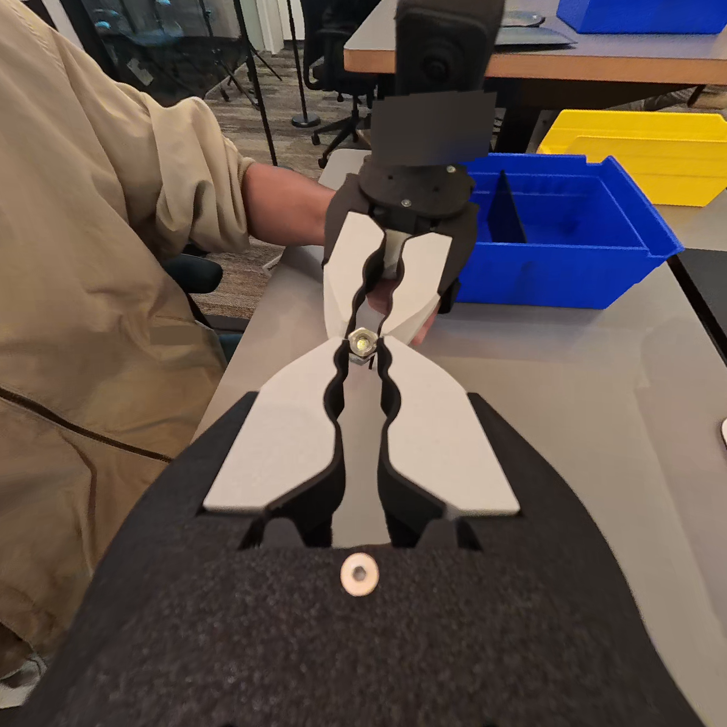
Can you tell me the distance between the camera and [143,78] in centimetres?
286.8

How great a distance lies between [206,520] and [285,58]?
5205 mm

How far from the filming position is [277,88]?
3.09 meters

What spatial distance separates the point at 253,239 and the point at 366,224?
172.9cm

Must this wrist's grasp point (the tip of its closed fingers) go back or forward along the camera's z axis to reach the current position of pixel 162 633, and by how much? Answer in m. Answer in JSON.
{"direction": "back", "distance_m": 0.101}

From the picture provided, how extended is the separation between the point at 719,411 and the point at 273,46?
5.30 metres

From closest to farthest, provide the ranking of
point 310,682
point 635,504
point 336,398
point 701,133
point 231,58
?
point 310,682
point 336,398
point 635,504
point 701,133
point 231,58

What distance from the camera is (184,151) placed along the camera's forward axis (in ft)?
1.17

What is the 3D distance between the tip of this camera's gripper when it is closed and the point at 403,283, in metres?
0.05

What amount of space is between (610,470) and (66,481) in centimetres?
57.0

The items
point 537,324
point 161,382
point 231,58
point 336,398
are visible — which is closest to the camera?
point 336,398

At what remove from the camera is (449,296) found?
8.10 inches

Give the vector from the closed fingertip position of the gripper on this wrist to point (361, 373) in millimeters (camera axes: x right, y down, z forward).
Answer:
(-1, 21, 215)

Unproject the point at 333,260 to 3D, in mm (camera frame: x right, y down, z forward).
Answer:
(-18, -60, 178)

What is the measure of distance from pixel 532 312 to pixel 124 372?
546mm

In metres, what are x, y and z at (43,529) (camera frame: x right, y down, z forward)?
(-0.330, 0.172, 0.315)

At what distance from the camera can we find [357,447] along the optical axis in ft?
1.02

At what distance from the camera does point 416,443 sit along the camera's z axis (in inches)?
3.05

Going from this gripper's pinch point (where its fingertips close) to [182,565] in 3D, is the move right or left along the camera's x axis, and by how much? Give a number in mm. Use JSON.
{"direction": "left", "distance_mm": 31}

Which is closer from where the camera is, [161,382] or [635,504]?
[635,504]

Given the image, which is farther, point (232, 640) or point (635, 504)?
point (635, 504)

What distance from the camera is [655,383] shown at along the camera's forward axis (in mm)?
345

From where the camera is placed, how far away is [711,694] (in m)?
0.21

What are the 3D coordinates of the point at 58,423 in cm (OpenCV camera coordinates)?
(-34.9, 6.8, 34.9)

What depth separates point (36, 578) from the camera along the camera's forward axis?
1.003 feet

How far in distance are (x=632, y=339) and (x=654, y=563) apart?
9.90 inches
